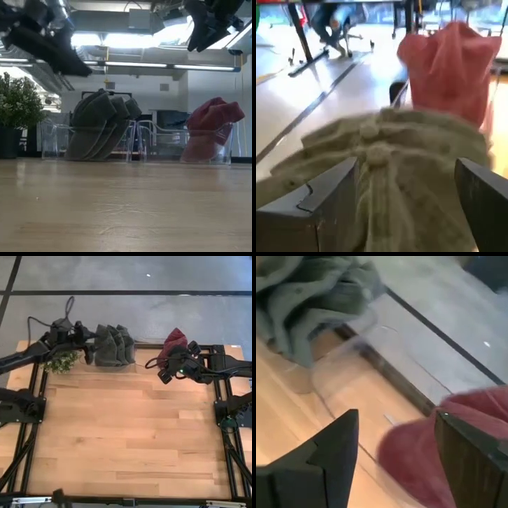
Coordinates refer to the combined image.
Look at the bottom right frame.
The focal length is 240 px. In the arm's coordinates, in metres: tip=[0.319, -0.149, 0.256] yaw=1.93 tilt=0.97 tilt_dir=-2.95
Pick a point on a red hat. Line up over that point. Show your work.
Red hat: pixel (412, 454)
Spot straight below the gripper: (336, 503)
Offset right in the image ≈ 0.085 m
Offset up in the image ≈ 0.049 m
Image right, in the arm's axes = (cos(yaw), sin(yaw)) = (cos(1.93), sin(1.93)) = (-0.352, 0.936)
Image up, in the arm's axes = (-sin(yaw), cos(yaw)) = (-0.936, -0.352)
Move = offset right × image right + offset up × image up = 0.085 × (-0.352, 0.936) + 0.049 × (-0.936, -0.352) = (-0.076, 0.062) m
Target = tip + move = (0.319, -0.149) + (-0.076, 0.062) = (0.243, -0.087) m
Distance to move = √((-0.076)² + 0.062²) = 0.098 m
Lined up before the move (within 0.02 m)? 0.098 ≥ 0.02, so no
